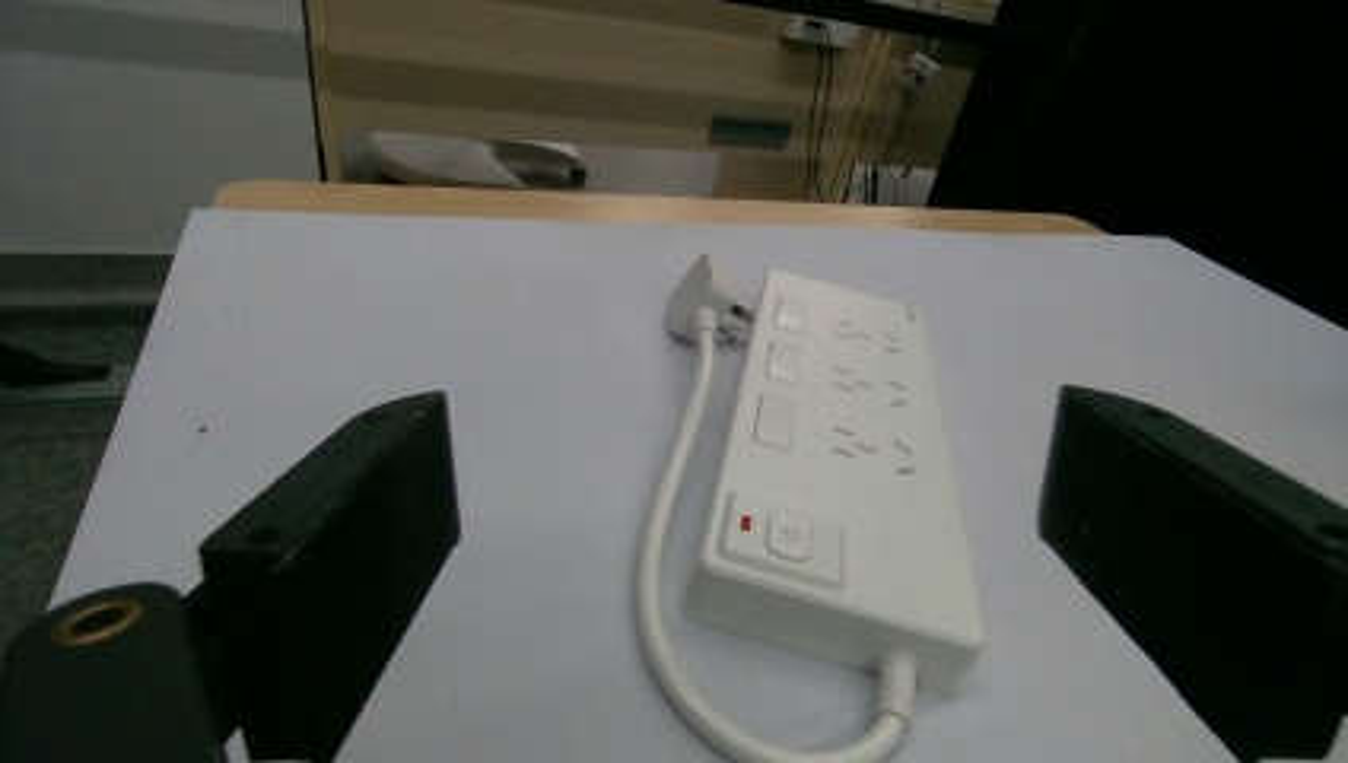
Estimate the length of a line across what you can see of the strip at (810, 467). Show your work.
Real span: about 8.4 cm
Endpoints: (727, 447), (958, 505)
Span in pixels = sqrt((958 - 727)^2 + (505 - 447)^2) = 238 px
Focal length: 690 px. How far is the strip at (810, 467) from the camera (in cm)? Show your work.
Depth = focal length * real span / span in pixels = 690 * 8.4 / 238 = 24.4 cm
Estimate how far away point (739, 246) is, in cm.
45.6
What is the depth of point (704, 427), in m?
0.291
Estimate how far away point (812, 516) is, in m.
0.220
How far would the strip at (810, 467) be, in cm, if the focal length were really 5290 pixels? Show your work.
Depth = focal length * real span / span in pixels = 5290 * 8.4 / 238 = 186.7 cm
